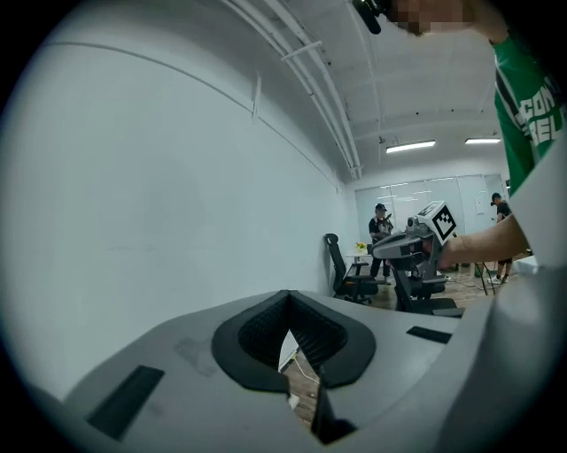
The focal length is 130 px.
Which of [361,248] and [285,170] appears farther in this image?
[361,248]

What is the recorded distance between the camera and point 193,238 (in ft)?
1.593

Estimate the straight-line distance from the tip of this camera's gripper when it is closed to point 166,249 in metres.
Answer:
0.524

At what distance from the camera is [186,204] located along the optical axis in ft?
1.544

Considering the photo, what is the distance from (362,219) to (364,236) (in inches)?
18.69

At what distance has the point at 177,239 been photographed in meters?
0.432

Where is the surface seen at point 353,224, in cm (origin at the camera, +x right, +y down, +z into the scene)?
(193.1, -3.4, 352.4)

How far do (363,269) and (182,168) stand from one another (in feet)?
12.287

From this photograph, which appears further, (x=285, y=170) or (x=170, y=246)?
(x=285, y=170)

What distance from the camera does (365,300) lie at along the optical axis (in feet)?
5.078

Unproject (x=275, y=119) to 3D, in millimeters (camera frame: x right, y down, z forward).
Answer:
(-85, -980, 1035)

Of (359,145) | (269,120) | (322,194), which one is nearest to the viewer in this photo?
(269,120)

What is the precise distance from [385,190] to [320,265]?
120.90 inches

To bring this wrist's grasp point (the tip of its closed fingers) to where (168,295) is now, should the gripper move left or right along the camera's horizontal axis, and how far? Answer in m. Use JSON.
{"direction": "left", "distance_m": 0.435}

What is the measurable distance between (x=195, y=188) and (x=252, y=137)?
55.3 centimetres

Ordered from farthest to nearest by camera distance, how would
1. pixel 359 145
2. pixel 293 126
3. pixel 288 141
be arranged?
1. pixel 359 145
2. pixel 293 126
3. pixel 288 141

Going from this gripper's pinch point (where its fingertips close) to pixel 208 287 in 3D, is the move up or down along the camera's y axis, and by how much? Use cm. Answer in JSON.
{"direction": "down", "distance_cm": 21.6}

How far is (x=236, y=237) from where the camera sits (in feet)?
2.173

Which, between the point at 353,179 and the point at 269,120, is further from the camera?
the point at 353,179

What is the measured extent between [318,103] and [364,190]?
9.481ft

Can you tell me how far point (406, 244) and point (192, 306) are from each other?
2.351 ft

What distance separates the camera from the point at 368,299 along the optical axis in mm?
1592

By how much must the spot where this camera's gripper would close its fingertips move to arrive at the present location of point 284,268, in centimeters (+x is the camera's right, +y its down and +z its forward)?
(-0.5, 26.7, 85.4)

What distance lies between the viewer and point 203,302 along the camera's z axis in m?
0.474

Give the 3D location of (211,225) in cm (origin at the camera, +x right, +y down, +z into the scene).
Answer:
(-32.7, -0.1, 55.6)

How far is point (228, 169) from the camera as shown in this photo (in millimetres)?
646

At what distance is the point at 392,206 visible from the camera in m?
2.951
